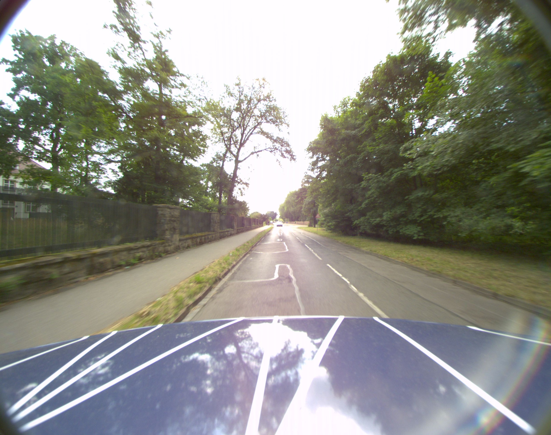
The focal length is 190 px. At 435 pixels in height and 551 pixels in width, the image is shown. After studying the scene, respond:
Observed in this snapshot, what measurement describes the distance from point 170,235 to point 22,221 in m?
4.61

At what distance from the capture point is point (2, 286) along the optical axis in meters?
3.19

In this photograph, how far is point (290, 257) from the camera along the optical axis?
9306 mm

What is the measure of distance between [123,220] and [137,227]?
0.66m

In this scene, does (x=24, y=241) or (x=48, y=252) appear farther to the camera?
(x=48, y=252)

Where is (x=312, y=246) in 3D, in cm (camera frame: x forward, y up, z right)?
(1398, -193, 259)

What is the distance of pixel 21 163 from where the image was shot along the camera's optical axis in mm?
23216

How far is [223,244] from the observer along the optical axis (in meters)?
13.2

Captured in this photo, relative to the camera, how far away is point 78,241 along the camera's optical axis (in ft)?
15.3

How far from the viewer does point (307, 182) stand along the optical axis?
61075 millimetres

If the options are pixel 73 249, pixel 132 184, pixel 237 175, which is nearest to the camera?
pixel 73 249

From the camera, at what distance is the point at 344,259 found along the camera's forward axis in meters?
9.19

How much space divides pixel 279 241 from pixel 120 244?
12.0 meters

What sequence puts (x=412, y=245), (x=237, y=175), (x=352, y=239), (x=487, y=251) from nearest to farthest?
1. (x=487, y=251)
2. (x=412, y=245)
3. (x=352, y=239)
4. (x=237, y=175)

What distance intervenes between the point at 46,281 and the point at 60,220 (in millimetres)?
1297

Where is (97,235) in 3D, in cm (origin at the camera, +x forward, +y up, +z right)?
(519, -41, -479)

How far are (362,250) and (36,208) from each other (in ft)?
43.4

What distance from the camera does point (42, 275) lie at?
375 centimetres

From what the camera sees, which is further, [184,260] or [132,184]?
[132,184]

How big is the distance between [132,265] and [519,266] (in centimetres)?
1378

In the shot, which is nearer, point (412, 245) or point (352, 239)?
point (412, 245)

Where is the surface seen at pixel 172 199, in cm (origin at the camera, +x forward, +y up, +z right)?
(1196, 126, -644)

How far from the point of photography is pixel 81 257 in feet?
15.9
